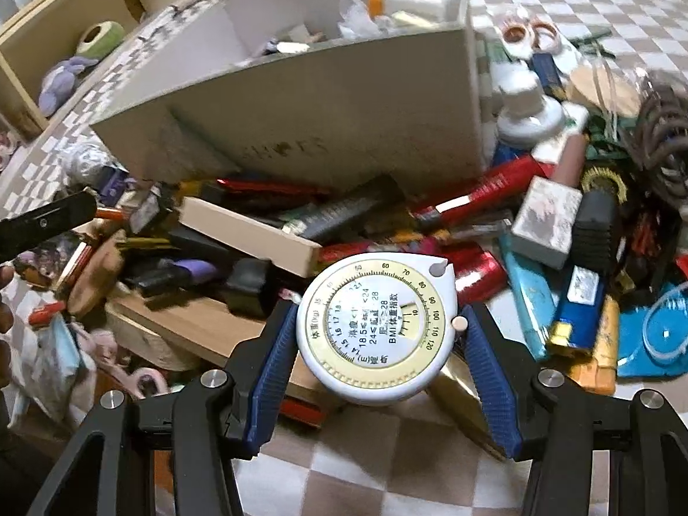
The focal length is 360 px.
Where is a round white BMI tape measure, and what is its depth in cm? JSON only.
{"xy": [379, 329], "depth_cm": 10.5}
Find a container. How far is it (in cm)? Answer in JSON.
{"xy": [321, 107], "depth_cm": 19.2}
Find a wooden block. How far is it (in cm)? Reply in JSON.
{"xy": [250, 233], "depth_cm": 19.2}
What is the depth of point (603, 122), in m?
0.21
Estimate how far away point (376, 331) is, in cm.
10.5
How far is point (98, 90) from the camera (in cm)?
61.1
